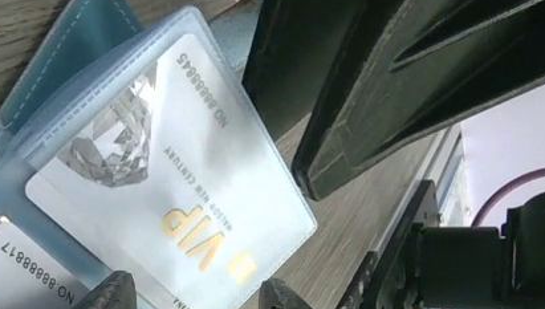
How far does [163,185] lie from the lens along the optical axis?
0.144 m

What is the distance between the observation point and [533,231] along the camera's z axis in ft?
1.290

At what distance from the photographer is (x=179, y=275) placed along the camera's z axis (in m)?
0.160

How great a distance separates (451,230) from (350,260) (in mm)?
119

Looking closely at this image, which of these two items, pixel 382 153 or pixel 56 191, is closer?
pixel 56 191

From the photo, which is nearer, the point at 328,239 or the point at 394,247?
the point at 328,239

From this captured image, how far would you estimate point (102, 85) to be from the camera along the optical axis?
12.6cm

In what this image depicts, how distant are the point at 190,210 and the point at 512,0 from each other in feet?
0.303

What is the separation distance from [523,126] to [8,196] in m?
0.670

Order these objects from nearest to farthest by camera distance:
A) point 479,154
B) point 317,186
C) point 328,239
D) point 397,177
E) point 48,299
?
1. point 48,299
2. point 317,186
3. point 328,239
4. point 397,177
5. point 479,154

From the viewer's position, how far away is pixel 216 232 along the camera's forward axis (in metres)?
0.162

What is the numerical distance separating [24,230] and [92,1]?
7.0 cm

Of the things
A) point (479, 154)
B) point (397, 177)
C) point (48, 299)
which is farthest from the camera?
point (479, 154)

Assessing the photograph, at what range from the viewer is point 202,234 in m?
0.159

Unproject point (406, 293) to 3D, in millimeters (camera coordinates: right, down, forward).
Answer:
(92, 97, 403)

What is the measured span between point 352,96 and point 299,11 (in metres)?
0.033

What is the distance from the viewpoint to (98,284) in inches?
4.96

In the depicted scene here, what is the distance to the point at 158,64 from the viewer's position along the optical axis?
0.131m

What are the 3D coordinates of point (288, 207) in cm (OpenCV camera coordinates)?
(0.4, 1.7, 17.9)

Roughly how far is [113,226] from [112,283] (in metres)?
0.016

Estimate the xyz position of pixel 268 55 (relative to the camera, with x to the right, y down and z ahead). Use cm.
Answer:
(-0.2, -2.6, 15.5)

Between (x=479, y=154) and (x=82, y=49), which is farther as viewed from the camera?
(x=479, y=154)

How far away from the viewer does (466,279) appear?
40.9 centimetres
